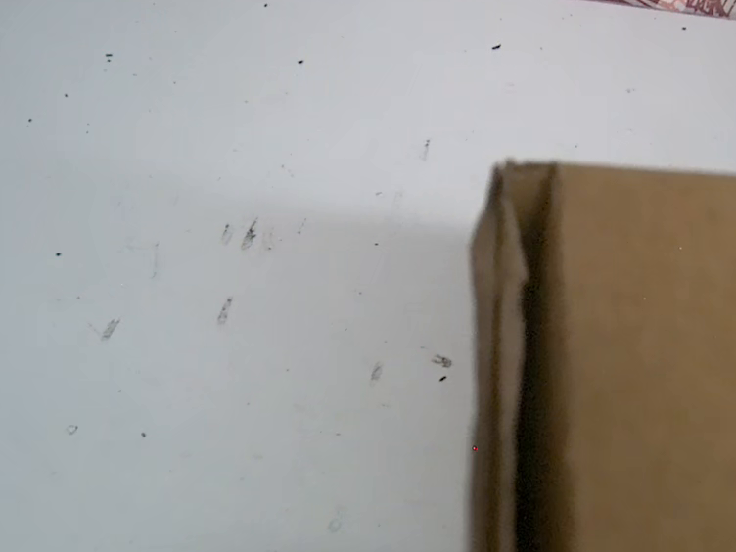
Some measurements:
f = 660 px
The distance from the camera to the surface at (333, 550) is 201 millimetres.
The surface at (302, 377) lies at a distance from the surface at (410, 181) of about 103 millimetres.
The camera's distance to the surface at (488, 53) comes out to 358 millimetres.
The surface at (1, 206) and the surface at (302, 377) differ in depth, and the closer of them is the surface at (302, 377).
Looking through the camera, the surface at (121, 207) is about 302 millimetres away.
